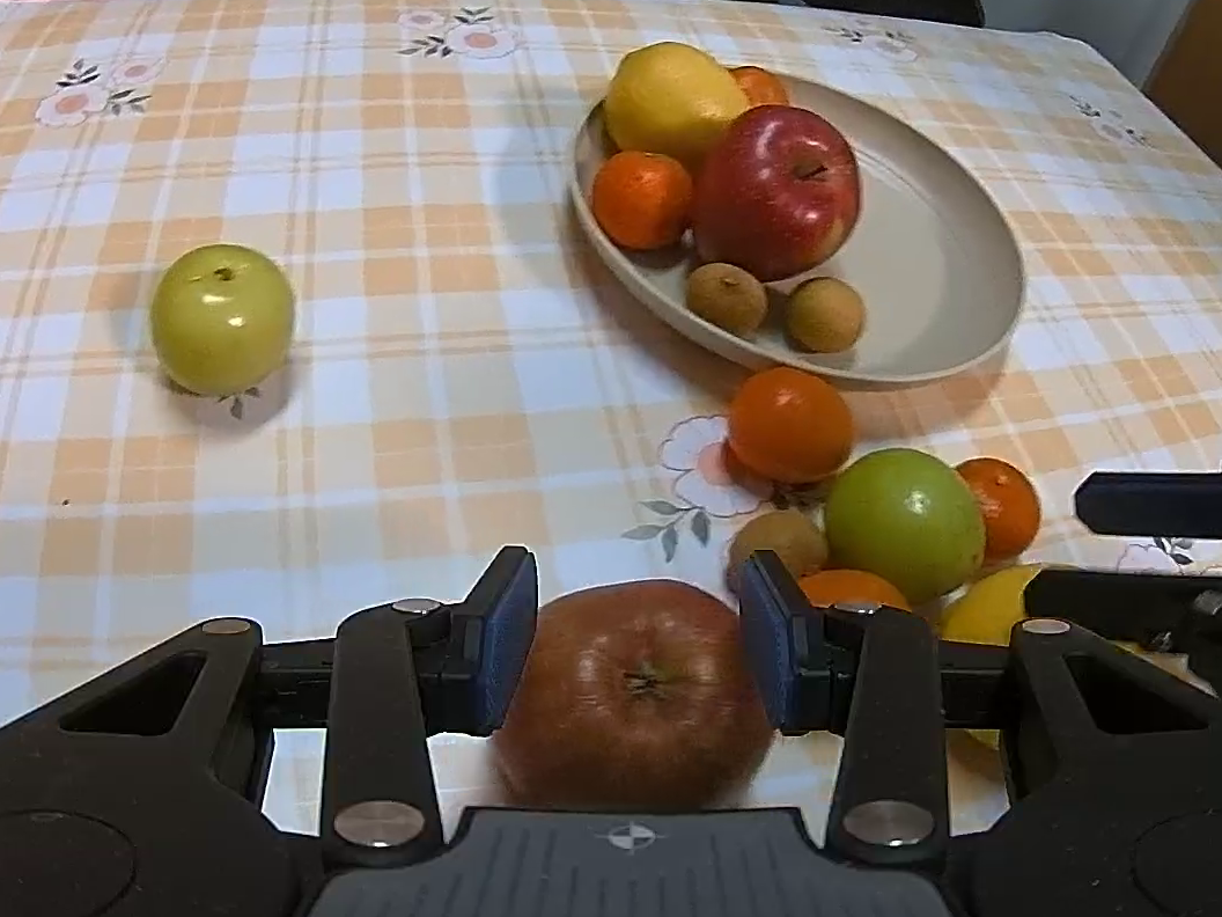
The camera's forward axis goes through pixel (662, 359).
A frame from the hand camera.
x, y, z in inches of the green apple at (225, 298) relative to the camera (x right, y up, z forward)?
(-4.7, 0.8, 9.2)
